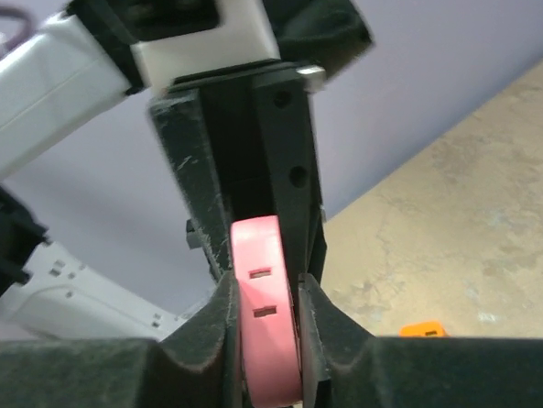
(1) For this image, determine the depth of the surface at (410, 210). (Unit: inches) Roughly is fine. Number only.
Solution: 24
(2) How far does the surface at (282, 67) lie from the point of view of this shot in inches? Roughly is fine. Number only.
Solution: 7
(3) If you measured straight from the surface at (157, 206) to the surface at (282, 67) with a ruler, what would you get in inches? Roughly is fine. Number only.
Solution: 21
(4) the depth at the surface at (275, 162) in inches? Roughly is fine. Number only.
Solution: 7
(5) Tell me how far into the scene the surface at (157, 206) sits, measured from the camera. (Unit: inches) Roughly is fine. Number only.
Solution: 26
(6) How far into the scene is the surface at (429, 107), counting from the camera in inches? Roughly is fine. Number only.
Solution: 28
